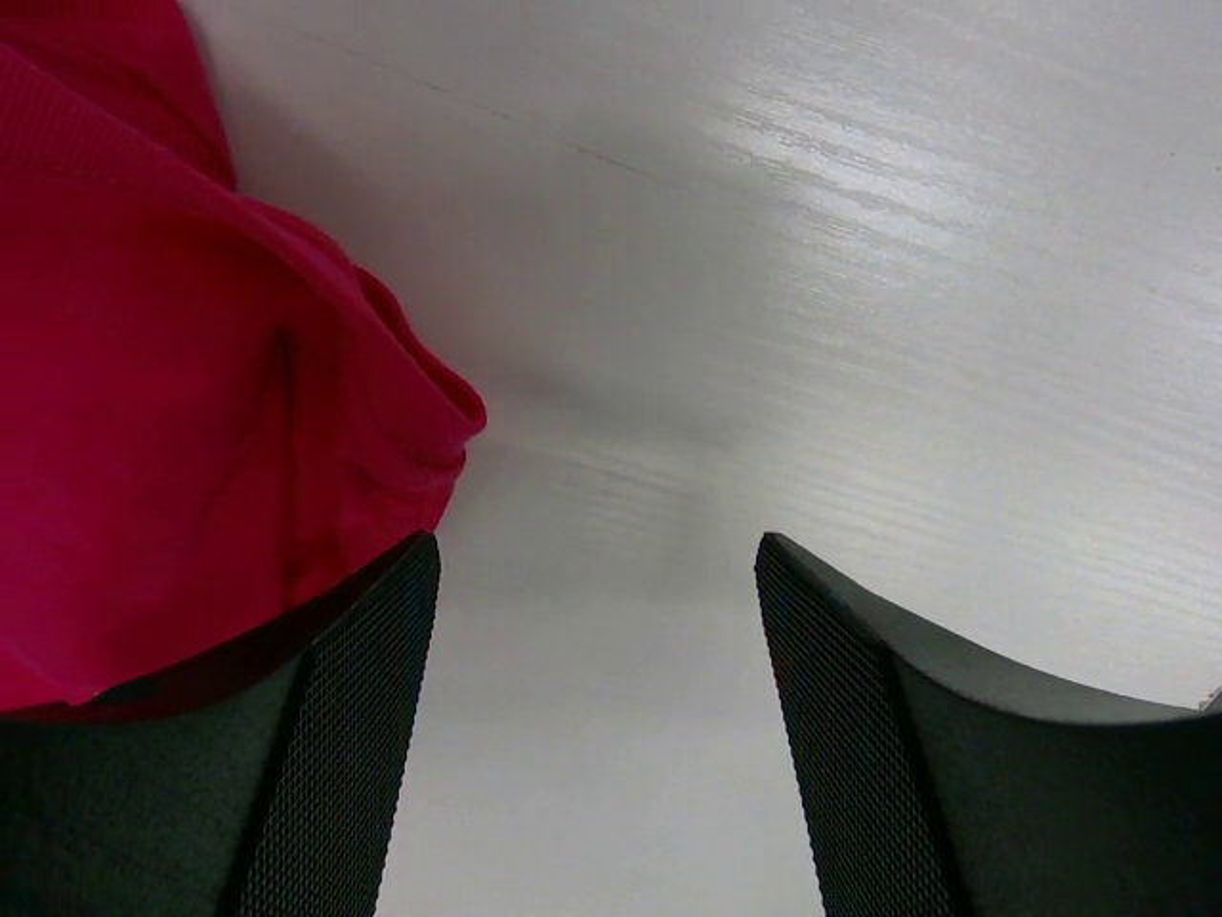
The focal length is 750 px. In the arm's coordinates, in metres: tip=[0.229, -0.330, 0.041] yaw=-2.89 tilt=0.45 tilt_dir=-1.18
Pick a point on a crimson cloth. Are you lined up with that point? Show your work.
Crimson cloth: at (231, 421)
Where the gripper would land: (604, 494)
Offset right in the image ≈ -0.072 m
Offset up in the image ≈ 0.024 m
Image right, in the arm's axes = (cos(yaw), sin(yaw)) = (cos(-2.89), sin(-2.89)) = (-0.969, -0.249)
Image up, in the arm's axes = (-sin(yaw), cos(yaw)) = (0.249, -0.969)
Move = offset right × image right + offset up × image up = -0.072 × (-0.969, -0.249) + 0.024 × (0.249, -0.969) = (0.076, -0.005) m
Target = tip + move = (0.229, -0.330) + (0.076, -0.005) = (0.305, -0.335) m
Distance to move = √(0.076² + (-0.005)²) = 0.076 m
Lined up (within 0.02 m)? 0.076 ≥ 0.02, so no
